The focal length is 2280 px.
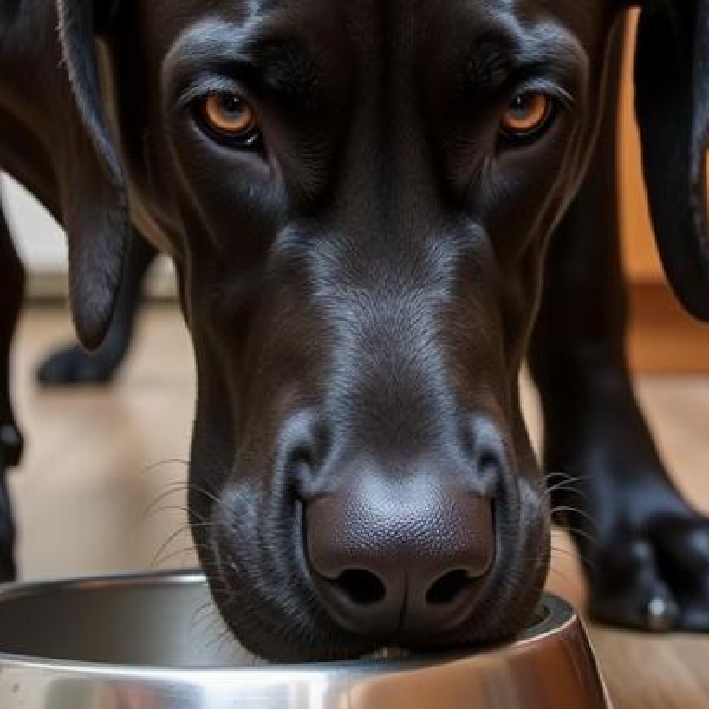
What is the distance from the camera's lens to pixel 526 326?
58.2 inches

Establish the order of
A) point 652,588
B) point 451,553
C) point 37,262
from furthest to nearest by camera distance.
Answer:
point 37,262, point 652,588, point 451,553

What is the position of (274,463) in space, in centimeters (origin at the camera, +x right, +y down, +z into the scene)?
(-4, 6, 125)

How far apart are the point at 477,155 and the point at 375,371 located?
183 millimetres

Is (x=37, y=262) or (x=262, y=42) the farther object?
(x=37, y=262)

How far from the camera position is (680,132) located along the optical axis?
5.20 feet

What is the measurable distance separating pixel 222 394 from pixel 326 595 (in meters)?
0.29

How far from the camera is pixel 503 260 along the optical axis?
1.41 metres

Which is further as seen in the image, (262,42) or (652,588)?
(652,588)

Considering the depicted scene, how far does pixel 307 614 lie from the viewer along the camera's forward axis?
122 cm

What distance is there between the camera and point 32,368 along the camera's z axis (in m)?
4.17

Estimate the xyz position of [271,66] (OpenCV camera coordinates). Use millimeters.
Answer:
(-49, -169, 1337)

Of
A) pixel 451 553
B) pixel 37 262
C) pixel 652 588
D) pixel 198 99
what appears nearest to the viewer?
pixel 451 553

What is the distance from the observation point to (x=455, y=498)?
1.18 m

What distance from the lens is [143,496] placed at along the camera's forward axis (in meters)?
2.61

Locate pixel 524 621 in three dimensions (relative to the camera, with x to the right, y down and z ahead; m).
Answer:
(0.09, 0.15, 1.26)

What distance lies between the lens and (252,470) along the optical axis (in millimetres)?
1288

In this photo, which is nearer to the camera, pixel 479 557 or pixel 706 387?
pixel 479 557

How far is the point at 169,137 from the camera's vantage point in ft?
4.68

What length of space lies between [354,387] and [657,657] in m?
0.67

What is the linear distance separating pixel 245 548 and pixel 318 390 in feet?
0.32

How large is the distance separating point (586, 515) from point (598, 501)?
6 centimetres

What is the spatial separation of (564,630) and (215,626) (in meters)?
0.31
